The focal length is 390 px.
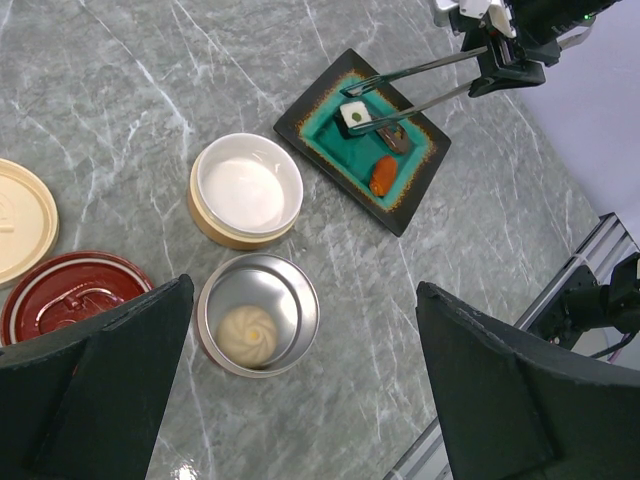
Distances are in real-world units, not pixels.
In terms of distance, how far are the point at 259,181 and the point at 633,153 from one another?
70.3cm

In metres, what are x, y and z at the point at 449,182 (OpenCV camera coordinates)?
(0.200, -0.092, 0.596)

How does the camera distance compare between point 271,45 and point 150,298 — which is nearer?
point 150,298

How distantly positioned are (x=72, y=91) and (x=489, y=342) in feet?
1.507

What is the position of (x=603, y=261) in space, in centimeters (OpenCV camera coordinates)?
(52.5, 3.5, 71.4)

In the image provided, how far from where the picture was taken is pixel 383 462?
1.384ft

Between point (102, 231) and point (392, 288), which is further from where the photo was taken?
point (392, 288)

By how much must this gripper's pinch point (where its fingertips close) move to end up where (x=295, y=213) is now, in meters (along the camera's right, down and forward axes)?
(-0.018, -0.047, 0.253)

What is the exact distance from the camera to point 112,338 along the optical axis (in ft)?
0.304

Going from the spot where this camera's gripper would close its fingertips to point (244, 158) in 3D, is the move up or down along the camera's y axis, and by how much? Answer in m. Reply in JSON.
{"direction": "up", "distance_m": 0.110}

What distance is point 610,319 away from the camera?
0.538 m

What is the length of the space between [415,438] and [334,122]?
401 mm

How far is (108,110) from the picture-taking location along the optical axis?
1.333ft

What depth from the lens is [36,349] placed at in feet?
0.260

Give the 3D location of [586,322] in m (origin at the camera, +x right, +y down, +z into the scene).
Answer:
(0.400, 0.119, 0.579)

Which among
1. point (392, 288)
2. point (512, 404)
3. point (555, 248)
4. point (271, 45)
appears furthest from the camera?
point (555, 248)

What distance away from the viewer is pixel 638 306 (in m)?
0.506

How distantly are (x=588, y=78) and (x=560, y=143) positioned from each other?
124 mm

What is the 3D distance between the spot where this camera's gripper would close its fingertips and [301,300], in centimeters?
25.1

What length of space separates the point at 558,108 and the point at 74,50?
2.673 ft

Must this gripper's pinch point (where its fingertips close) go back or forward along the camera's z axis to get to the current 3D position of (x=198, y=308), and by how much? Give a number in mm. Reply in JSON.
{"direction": "forward", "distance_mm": 205}

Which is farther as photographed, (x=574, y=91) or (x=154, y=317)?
(x=574, y=91)

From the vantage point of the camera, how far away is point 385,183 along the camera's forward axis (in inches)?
20.04

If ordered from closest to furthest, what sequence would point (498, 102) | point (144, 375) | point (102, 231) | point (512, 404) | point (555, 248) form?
point (512, 404)
point (144, 375)
point (102, 231)
point (555, 248)
point (498, 102)

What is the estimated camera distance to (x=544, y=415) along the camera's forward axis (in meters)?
0.064

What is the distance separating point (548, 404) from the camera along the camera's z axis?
63mm

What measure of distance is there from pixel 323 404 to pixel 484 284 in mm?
301
